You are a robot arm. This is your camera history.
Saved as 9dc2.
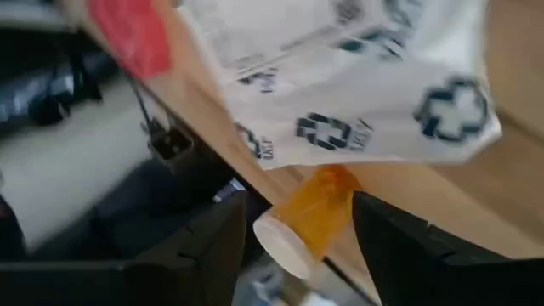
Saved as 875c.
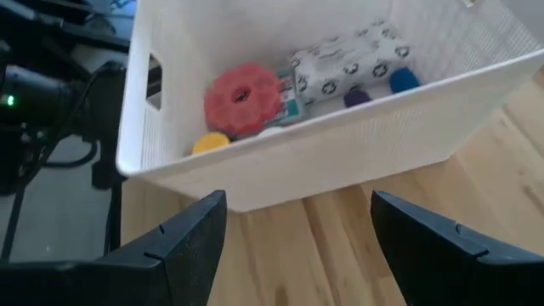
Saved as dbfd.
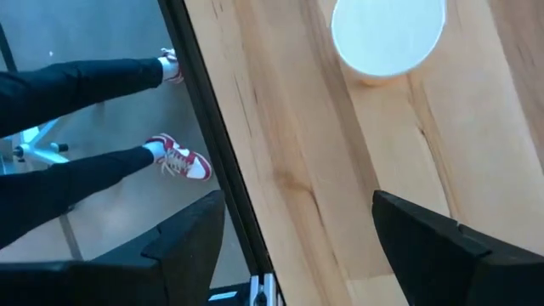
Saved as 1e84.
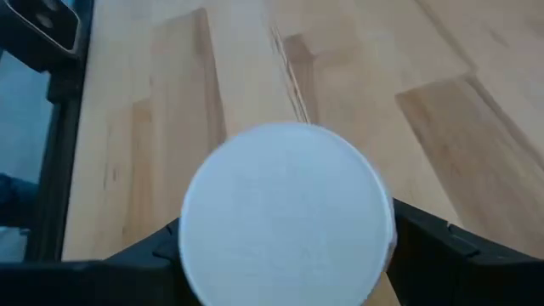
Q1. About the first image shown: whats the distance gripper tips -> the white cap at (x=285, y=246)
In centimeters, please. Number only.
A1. 6.2

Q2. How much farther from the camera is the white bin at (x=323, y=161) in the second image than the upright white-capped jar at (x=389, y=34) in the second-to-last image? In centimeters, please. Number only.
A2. 17.3

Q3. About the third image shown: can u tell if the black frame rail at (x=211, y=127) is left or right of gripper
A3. left

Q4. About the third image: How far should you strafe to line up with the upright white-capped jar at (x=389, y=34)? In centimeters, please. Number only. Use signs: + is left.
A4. -3.6

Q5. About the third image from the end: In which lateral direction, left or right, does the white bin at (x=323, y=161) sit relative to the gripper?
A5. right

